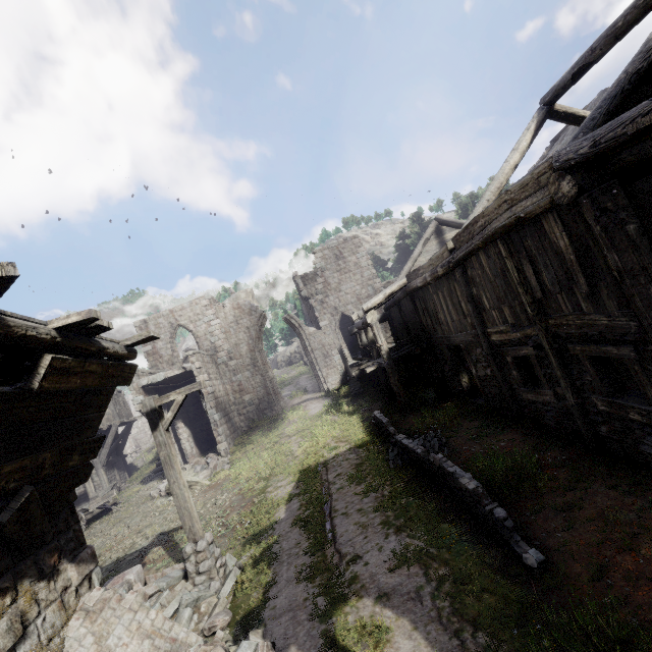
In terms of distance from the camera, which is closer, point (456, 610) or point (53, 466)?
point (456, 610)

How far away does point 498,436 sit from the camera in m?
9.29

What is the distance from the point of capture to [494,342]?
374 inches

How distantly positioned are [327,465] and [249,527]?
11.0 feet

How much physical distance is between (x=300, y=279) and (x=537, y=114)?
22.3 m

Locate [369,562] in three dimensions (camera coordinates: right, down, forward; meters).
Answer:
(0.84, 4.61, 6.35)

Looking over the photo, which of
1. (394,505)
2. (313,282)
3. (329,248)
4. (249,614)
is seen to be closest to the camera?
(249,614)

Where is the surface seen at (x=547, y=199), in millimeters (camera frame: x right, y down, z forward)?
(4078, -2334, 6000)

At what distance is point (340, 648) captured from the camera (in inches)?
192

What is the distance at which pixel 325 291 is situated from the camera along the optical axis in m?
26.5

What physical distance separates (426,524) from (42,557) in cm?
675

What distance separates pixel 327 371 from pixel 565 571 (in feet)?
69.3

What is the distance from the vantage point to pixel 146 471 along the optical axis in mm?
27750

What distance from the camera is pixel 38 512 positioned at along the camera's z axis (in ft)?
16.2

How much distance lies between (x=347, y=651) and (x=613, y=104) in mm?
9700

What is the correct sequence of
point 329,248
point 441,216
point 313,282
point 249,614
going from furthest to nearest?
point 313,282 > point 329,248 > point 441,216 > point 249,614

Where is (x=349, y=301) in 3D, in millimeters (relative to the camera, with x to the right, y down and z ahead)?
(1952, -2035, 26578)

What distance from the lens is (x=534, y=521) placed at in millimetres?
5914

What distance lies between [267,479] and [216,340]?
1410cm

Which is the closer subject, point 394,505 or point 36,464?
point 36,464

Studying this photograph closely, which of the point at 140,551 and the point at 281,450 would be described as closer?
the point at 140,551

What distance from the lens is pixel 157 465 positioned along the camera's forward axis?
79.9 feet

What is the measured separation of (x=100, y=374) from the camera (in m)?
5.61
